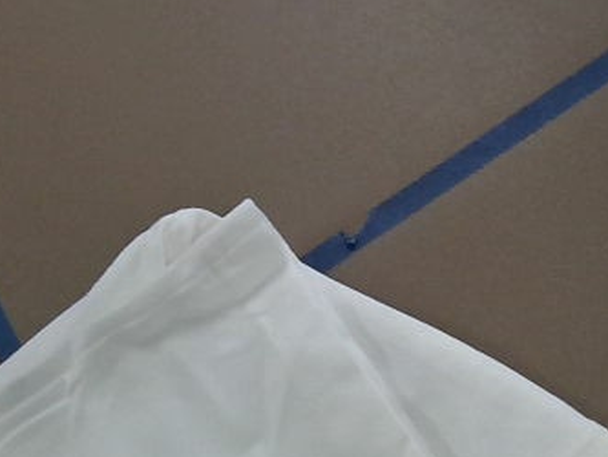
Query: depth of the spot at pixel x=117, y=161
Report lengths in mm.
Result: 330
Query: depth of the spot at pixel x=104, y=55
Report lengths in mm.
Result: 349
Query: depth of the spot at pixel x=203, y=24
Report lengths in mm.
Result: 343
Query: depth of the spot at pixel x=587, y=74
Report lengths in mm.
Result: 298
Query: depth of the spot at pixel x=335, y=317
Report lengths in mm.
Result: 282
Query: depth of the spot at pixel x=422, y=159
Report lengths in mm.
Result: 302
